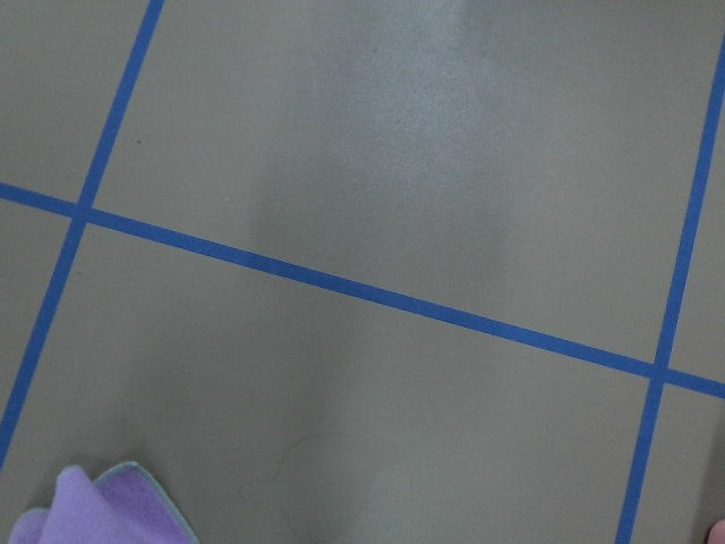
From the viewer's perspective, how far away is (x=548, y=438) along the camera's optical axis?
13.46 inches

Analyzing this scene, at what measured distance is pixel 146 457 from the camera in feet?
1.085

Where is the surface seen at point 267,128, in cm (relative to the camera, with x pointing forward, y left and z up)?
(35.5, 6.5, 9.6)

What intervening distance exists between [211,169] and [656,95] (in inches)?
12.37

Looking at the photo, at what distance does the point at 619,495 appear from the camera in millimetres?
340

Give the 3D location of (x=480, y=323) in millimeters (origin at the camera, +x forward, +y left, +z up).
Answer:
(348, -78, -35)

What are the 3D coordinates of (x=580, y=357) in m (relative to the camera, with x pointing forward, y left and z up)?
(0.348, -0.144, -0.058)

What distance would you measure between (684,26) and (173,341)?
16.49 inches

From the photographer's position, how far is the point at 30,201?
34.4 centimetres

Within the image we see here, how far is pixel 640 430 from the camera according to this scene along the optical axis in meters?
0.345

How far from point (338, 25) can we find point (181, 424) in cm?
28.8

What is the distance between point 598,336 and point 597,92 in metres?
0.170

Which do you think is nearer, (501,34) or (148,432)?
(148,432)

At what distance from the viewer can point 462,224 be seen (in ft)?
1.161

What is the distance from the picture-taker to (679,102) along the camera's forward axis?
0.369m

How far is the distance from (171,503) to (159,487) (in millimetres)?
13

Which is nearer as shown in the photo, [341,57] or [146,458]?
[146,458]

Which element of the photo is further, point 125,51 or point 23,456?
point 125,51

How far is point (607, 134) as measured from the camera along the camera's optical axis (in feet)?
1.196

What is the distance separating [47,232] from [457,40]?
0.306 m

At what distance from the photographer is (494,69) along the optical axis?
36.6 cm
